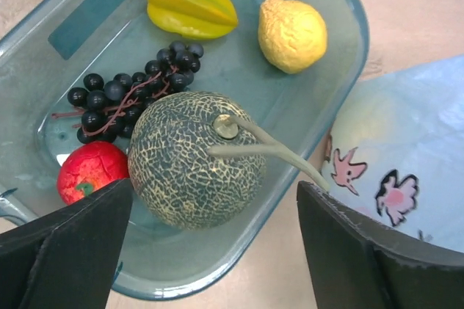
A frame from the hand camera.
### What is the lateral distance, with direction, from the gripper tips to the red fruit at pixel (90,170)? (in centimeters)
left by 10.5 cm

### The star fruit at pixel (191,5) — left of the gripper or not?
yep

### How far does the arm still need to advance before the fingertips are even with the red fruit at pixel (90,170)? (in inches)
2.7 in

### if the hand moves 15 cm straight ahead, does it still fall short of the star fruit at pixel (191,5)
yep

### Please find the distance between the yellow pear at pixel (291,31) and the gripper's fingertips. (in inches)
9.2 in

